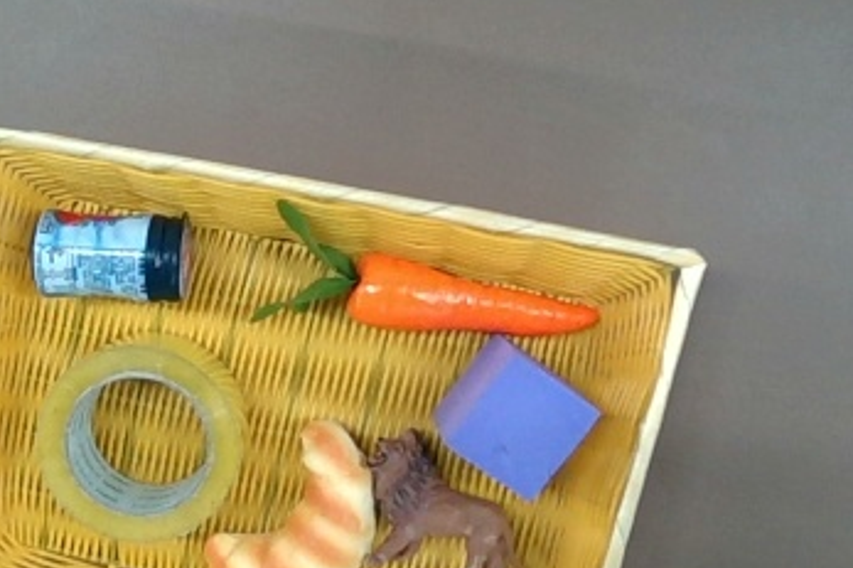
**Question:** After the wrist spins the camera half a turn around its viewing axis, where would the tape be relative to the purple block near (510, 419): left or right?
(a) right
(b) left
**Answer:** a

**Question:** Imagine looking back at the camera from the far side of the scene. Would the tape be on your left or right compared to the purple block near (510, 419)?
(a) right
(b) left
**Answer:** a

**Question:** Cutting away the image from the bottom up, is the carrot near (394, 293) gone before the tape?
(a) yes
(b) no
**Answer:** b

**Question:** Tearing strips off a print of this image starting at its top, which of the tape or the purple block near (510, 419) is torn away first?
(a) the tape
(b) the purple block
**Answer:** b

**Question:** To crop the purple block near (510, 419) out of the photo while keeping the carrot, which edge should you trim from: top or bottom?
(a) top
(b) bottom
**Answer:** b

